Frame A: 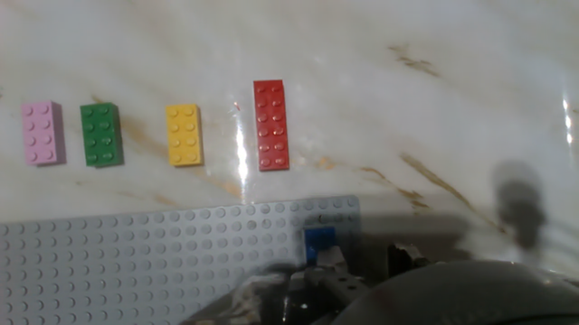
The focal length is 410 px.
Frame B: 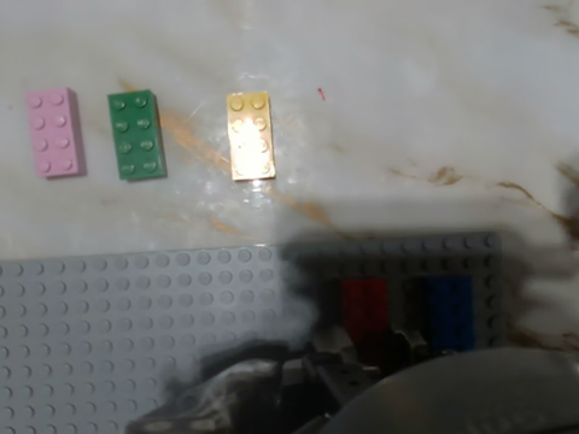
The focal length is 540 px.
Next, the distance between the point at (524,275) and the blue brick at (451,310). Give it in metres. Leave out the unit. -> 0.036
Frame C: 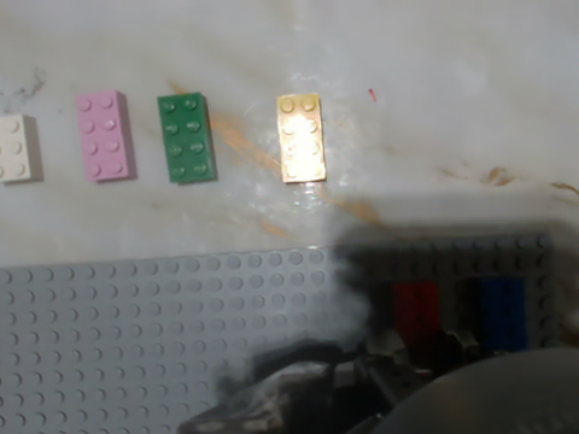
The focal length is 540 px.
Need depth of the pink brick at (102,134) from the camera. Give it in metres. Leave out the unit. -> 0.209
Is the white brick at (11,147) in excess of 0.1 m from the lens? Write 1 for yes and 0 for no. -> 1
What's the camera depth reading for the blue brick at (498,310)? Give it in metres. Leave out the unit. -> 0.199
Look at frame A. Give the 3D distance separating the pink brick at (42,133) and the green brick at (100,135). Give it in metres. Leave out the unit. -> 0.030
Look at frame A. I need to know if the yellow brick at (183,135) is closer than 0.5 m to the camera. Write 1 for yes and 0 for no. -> 1
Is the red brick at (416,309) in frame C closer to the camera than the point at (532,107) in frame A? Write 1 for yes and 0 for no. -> 1
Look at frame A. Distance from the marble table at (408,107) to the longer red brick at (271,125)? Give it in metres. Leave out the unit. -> 0.079
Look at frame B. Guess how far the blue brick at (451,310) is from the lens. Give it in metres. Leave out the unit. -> 0.207
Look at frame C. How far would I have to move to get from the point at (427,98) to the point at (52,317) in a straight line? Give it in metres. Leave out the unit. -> 0.168
